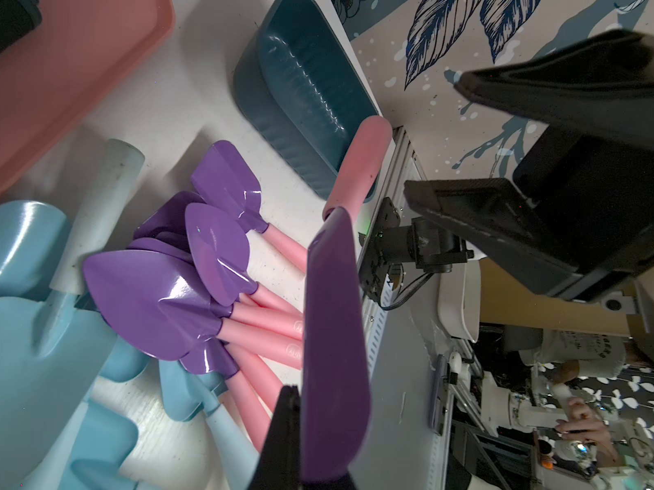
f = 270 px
Input: Which is further off, pixel (235, 335) or pixel (366, 17)?
Output: pixel (366, 17)
Input: How far does pixel (276, 311) lie from the point of view of this shot?
Output: 285 millimeters
Input: distance from camera to pixel (25, 120)?
Output: 165 millimeters
Input: distance pixel (153, 66) and pixel (84, 123)
Output: 83 millimeters
Input: Depth of pixel (153, 66) from the viewer?
Output: 236 millimeters
